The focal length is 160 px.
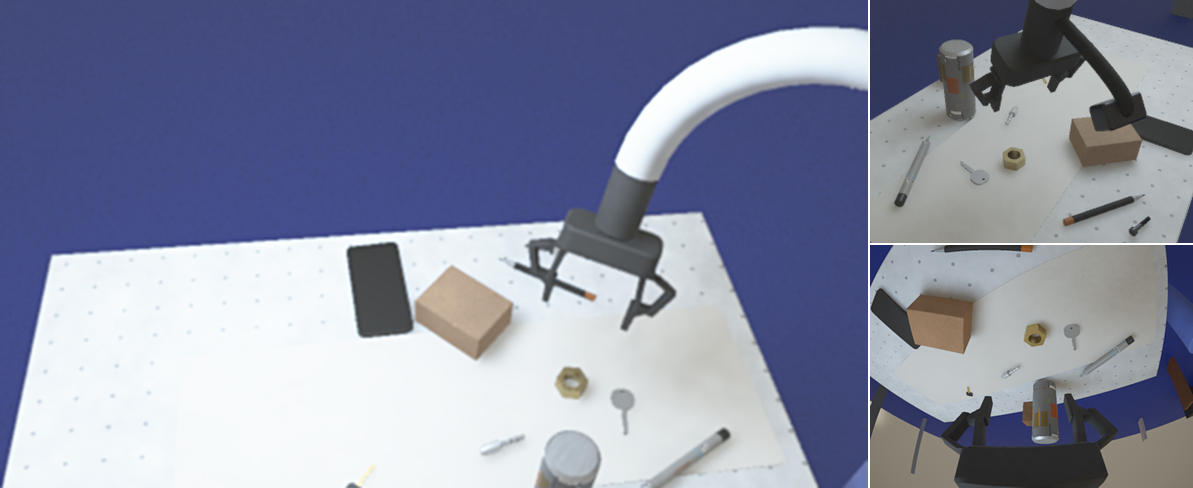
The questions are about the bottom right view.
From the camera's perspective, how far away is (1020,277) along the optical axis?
7.44 inches

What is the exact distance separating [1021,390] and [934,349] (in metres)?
0.229

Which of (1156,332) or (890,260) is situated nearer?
(890,260)

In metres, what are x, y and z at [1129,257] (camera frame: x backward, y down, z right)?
(-0.152, -0.141, 0.128)

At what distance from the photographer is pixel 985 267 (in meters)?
0.177

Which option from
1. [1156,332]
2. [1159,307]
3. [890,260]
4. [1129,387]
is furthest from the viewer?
[1129,387]

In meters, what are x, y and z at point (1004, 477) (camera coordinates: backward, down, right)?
(-0.075, 0.061, -0.015)

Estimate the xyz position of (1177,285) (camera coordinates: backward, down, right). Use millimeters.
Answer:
(-661, -528, 949)

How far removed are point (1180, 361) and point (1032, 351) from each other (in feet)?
6.019

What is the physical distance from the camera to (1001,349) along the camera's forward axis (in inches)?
11.49

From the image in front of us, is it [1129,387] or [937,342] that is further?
[1129,387]

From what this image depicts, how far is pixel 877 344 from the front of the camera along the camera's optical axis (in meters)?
0.275

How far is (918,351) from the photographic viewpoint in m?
0.298

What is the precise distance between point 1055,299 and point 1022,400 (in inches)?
12.25

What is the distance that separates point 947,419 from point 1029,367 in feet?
1.718

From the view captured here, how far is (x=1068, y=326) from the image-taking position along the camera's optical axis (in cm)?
24.5

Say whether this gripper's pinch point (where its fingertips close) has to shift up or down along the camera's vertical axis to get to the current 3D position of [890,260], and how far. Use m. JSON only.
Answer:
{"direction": "up", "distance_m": 0.195}

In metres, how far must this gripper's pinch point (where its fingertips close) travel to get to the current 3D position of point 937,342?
0.165

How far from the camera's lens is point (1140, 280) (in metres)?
0.173

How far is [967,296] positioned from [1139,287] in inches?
10.01

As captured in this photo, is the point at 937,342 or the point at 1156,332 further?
the point at 1156,332

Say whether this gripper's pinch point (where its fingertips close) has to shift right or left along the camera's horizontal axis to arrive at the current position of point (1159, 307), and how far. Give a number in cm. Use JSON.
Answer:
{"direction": "right", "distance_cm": 22.1}

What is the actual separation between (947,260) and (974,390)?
12.70 inches

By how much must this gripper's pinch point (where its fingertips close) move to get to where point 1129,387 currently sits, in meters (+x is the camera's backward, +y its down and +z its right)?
(-1.417, 0.200, 1.106)

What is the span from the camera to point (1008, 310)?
0.229 meters

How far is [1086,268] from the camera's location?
0.570 feet

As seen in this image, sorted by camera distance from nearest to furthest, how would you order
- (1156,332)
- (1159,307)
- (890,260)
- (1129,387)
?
(890,260)
(1159,307)
(1156,332)
(1129,387)
